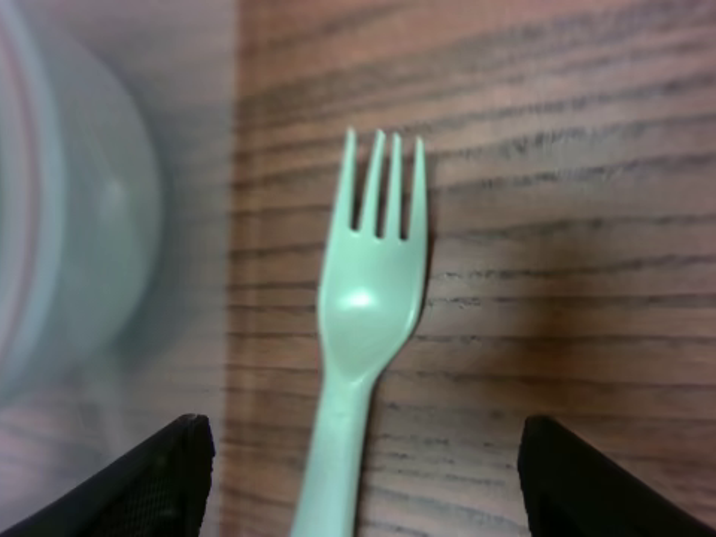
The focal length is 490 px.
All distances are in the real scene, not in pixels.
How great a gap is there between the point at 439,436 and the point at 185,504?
6.2 centimetres

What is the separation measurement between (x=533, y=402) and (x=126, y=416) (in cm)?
11.8

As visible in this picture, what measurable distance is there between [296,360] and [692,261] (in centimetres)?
9.6

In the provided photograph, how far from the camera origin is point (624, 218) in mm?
105

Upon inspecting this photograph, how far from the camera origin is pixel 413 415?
0.121m

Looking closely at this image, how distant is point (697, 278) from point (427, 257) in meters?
0.058

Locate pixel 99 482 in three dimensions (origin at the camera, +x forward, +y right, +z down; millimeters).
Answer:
(66, -36, 30)

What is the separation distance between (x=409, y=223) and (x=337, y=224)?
1.7 centimetres

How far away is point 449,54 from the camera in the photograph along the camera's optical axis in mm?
114

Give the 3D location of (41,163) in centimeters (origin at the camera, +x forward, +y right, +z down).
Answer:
(9.5, -6.3, -2.1)

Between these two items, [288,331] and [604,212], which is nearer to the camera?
[604,212]

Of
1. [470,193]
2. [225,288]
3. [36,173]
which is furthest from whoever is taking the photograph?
[225,288]

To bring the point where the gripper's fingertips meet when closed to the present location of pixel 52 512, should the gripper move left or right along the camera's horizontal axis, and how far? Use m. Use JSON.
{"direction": "left", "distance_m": 0.037}

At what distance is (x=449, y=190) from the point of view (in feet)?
0.380

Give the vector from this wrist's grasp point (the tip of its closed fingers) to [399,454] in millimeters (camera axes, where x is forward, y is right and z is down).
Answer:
(28, 11, 13)

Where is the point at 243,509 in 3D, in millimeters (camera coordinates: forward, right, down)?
(137, -33, 69)

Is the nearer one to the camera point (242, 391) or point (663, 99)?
point (663, 99)

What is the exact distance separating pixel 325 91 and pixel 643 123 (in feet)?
0.243

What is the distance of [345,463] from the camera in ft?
0.397

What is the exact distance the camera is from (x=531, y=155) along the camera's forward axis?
0.362 ft

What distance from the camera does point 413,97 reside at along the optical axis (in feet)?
0.384

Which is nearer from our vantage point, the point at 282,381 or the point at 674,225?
the point at 674,225

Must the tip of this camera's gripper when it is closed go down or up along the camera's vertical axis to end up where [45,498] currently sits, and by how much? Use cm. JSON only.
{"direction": "down", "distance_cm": 4.2}

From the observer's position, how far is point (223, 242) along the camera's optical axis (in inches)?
5.28

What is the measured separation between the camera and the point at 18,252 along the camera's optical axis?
9.2 centimetres

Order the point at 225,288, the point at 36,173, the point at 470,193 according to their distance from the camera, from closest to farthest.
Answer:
the point at 36,173 → the point at 470,193 → the point at 225,288

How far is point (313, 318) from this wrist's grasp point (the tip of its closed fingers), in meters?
0.041
